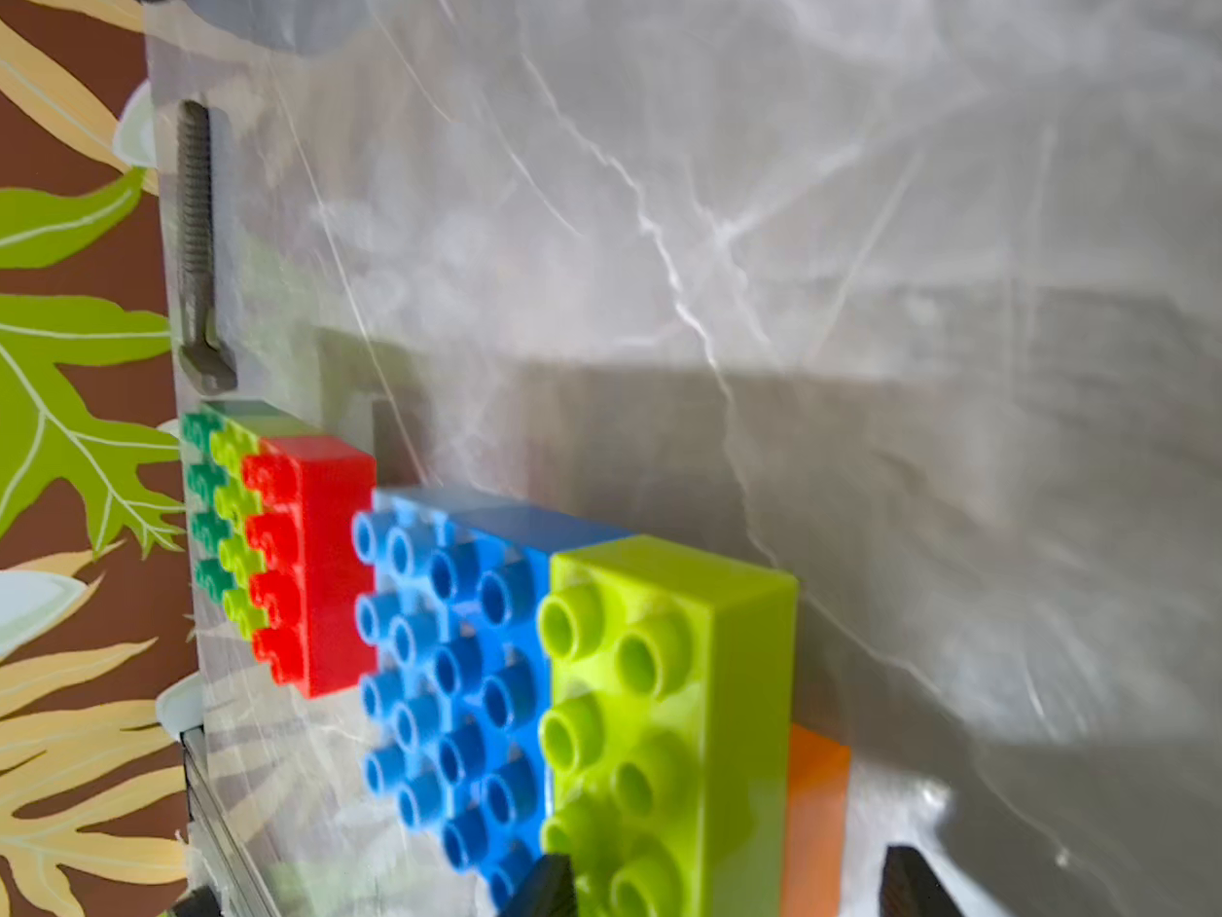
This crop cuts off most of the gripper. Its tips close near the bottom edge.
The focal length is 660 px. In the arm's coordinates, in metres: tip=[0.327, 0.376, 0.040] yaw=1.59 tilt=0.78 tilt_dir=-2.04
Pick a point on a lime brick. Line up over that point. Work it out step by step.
Lime brick: pixel (670, 746)
Going straight down, the gripper lands at: (714, 891)
Gap right in the picture ≈ 0.000 m
Gap up in the picture ≈ 0.025 m
Picture right, in the arm's axes = (cos(yaw), sin(yaw)) = (cos(1.59), sin(1.59)) = (-0.019, 1.000)
Picture up, in the arm's axes = (-sin(yaw), cos(yaw)) = (-1.000, -0.019)
Move = gap right * picture right + gap up * picture up = 0.000 * (-0.019, 1.000) + 0.025 * (-1.000, -0.019) = (-0.025, 0.000) m
Goal = tip + move = (0.327, 0.376) + (-0.025, 0.000) = (0.302, 0.376) m
Length of the move = sqrt((-0.025)^2 + 0.000^2) = 0.025 m
Lined up before the move (within 0.02 m)? 0.025 >= 0.02, so no
